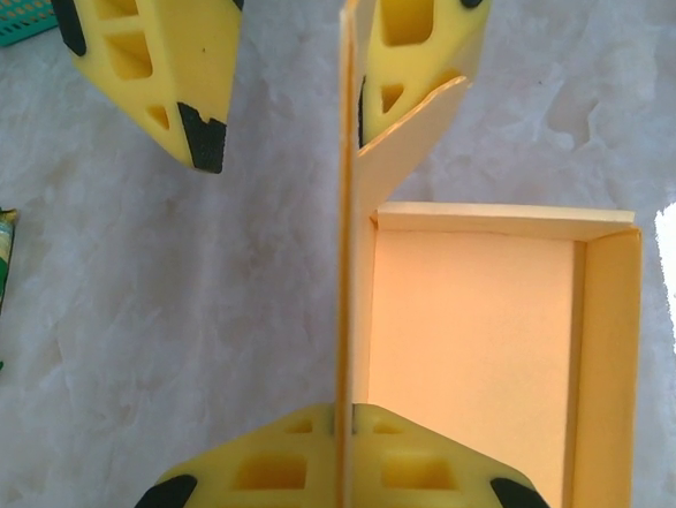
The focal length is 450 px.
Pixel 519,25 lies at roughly 30.5 centimetres from the camera.
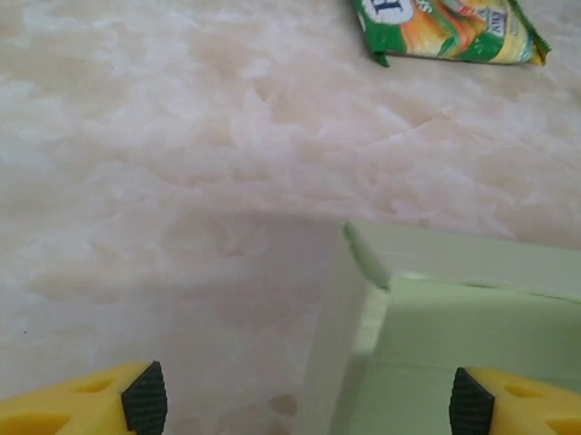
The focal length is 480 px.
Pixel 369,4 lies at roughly 33.2 centimetres from the camera.
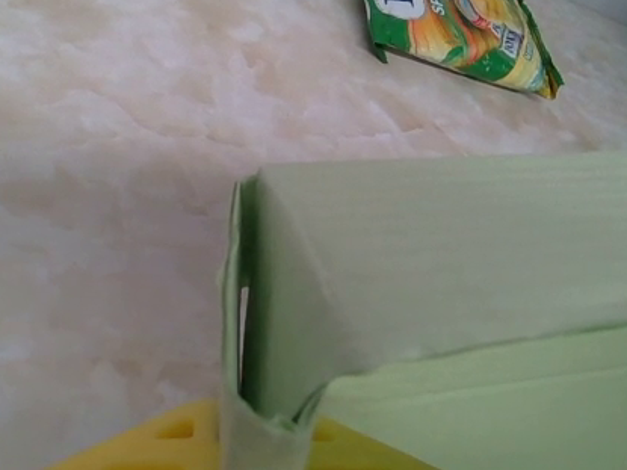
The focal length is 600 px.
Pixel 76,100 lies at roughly 24.8 centimetres from the camera.
